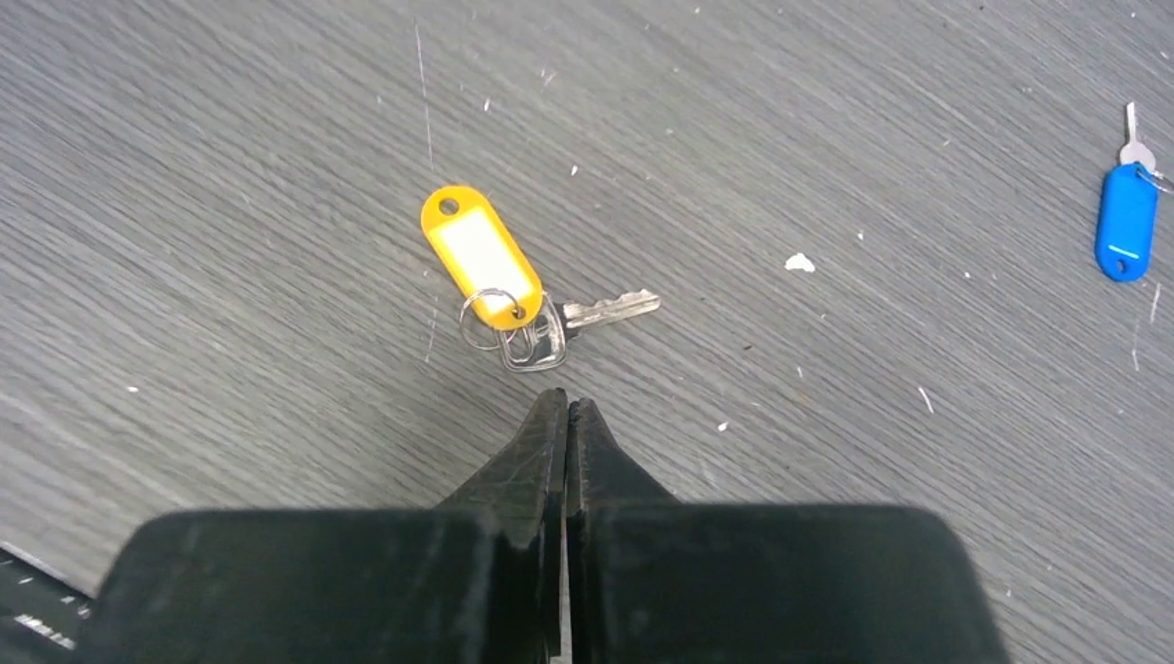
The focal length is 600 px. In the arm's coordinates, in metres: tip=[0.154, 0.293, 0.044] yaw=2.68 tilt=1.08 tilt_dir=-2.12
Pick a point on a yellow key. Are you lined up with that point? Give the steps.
Yellow key: pixel (467, 234)
Going straight down, the gripper lands at: (551, 420)
Gap right in the image ≈ -0.026 m
Gap up in the image ≈ 0.055 m
Image right, in the arm's axes = (cos(yaw), sin(yaw)) = (cos(2.68), sin(2.68)) = (-0.895, 0.445)
Image up, in the arm's axes = (-sin(yaw), cos(yaw)) = (-0.445, -0.895)
Move = gap right * image right + gap up * image up = -0.026 * (-0.895, 0.445) + 0.055 * (-0.445, -0.895) = (-0.001, -0.061) m
Goal = tip + move = (0.154, 0.293) + (-0.001, -0.061) = (0.153, 0.232) m
Distance to move = sqrt((-0.001)^2 + (-0.061)^2) = 0.061 m
Lined up (within 0.02 m)? 0.061 >= 0.02, so no
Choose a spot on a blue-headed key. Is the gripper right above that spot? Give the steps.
Blue-headed key: pixel (1131, 190)
Going straight down, the gripper lands at: (551, 420)
Gap right in the image ≈ 0.231 m
Gap up in the image ≈ 0.092 m
Image right, in the arm's axes = (cos(yaw), sin(yaw)) = (cos(2.68), sin(2.68)) = (-0.895, 0.445)
Image up, in the arm's axes = (-sin(yaw), cos(yaw)) = (-0.445, -0.895)
Move = gap right * image right + gap up * image up = 0.231 * (-0.895, 0.445) + 0.092 * (-0.445, -0.895) = (-0.248, 0.020) m
Goal = tip + move = (0.154, 0.293) + (-0.248, 0.020) = (-0.094, 0.313) m
Distance to move = sqrt((-0.248)^2 + 0.020^2) = 0.249 m
Lined up (within 0.02 m)? 0.249 >= 0.02, so no
